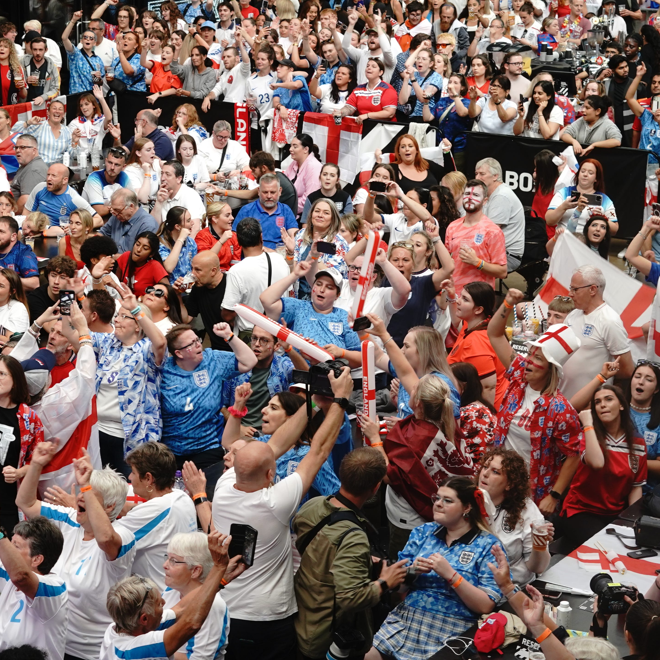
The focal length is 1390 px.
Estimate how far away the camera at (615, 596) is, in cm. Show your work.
Endpoints: (595, 593), (640, 593)
Actual size ≈ 19.8 cm
Size in pixels = 640 − 595 = 45 px
Depth = focal length × actual size / size in pixels = 1390 × 19.8 / 45 = 611.6 cm
